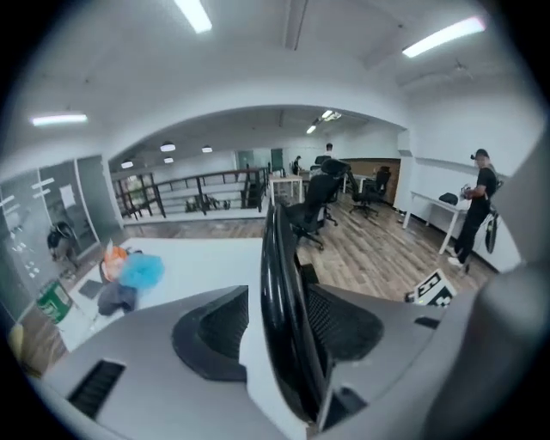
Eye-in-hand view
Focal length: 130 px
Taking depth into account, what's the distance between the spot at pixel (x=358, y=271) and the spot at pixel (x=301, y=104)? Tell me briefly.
About 288 centimetres, straight-line.

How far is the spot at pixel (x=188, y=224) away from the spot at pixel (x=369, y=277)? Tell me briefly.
I get 348 centimetres.

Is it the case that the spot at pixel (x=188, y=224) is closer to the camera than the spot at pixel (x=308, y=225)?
nope

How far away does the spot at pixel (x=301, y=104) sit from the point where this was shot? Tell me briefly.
Estimated at 191 centimetres.

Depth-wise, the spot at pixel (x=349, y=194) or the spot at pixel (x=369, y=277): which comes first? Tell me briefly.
Looks like the spot at pixel (x=369, y=277).

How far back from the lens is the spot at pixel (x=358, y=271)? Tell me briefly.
Approximately 127 centimetres.

